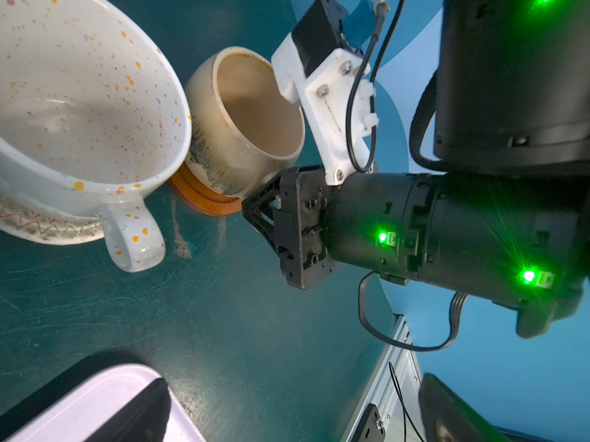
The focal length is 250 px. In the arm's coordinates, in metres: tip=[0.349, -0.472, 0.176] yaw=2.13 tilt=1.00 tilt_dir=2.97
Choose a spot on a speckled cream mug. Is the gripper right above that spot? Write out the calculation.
Speckled cream mug: pixel (59, 96)
Going straight down, the gripper lands at: (151, 343)
Offset right in the picture ~ -0.078 m
Offset up in the picture ~ 0.158 m
Picture right, in the arm's axes = (cos(yaw), sin(yaw)) = (cos(2.13), sin(2.13)) = (-0.531, 0.848)
Picture up, in the arm's axes = (-sin(yaw), cos(yaw)) = (-0.848, -0.531)
Move = offset right * picture right + offset up * picture up = -0.078 * (-0.531, 0.848) + 0.158 * (-0.848, -0.531) = (-0.093, -0.150) m
New position = tip + move = (0.349, -0.472) + (-0.093, -0.150) = (0.256, -0.622) m
Length of the move = sqrt((-0.093)**2 + (-0.150)**2) = 0.176 m
Lined up (within 0.02 m)? 0.176 >= 0.02, so no
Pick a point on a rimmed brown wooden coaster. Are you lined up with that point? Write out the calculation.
Rimmed brown wooden coaster: pixel (205, 199)
Going straight down, the gripper lands at: (151, 343)
Offset right in the picture ~ 0.030 m
Offset up in the picture ~ 0.120 m
Picture right, in the arm's axes = (cos(yaw), sin(yaw)) = (cos(2.13), sin(2.13)) = (-0.531, 0.848)
Picture up, in the arm's axes = (-sin(yaw), cos(yaw)) = (-0.848, -0.531)
Move = offset right * picture right + offset up * picture up = 0.030 * (-0.531, 0.848) + 0.120 * (-0.848, -0.531) = (-0.118, -0.038) m
New position = tip + move = (0.349, -0.472) + (-0.118, -0.038) = (0.231, -0.510) m
Length of the move = sqrt((-0.118)**2 + (-0.038)**2) = 0.124 m
Lined up (within 0.02 m)? 0.124 >= 0.02, so no
